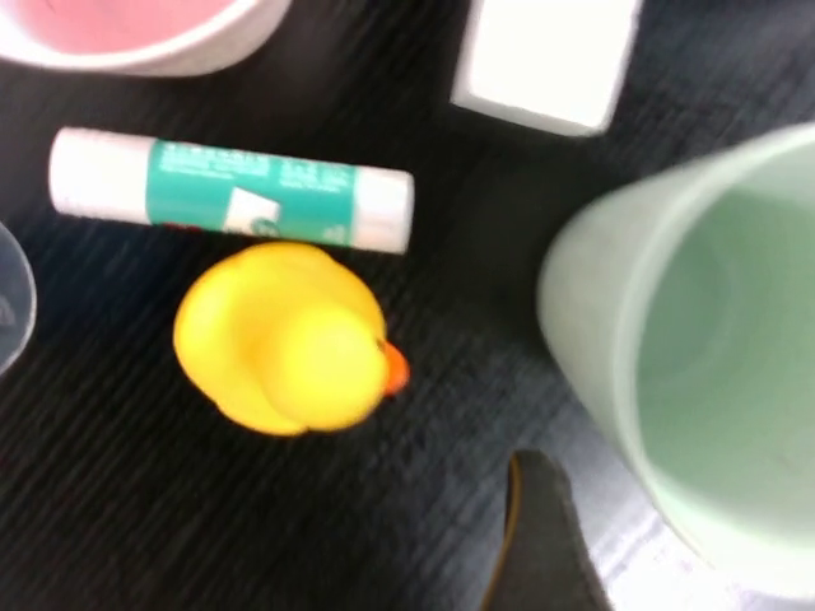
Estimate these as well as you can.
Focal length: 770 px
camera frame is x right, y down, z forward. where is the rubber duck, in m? (-0.029, 0.005, 0.169)
